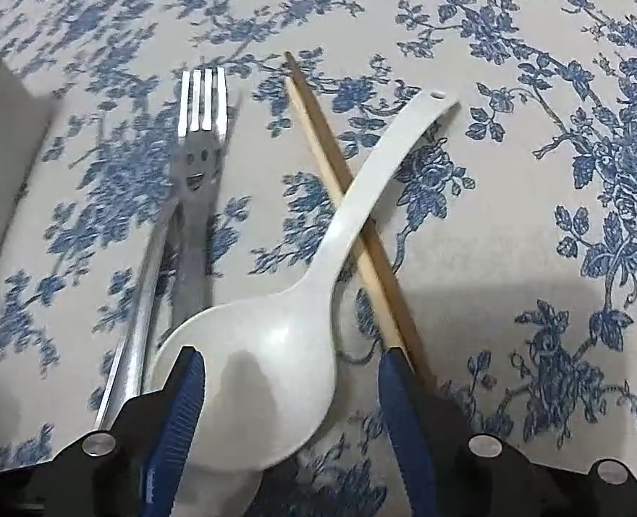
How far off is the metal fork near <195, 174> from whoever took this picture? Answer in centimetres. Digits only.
18.3
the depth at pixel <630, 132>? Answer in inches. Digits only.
6.3
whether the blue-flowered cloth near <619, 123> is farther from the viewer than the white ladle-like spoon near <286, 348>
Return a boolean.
True
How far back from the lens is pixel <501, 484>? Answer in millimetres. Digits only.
66
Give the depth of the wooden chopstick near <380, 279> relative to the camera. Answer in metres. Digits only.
0.149
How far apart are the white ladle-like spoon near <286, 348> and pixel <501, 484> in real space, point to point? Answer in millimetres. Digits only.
86
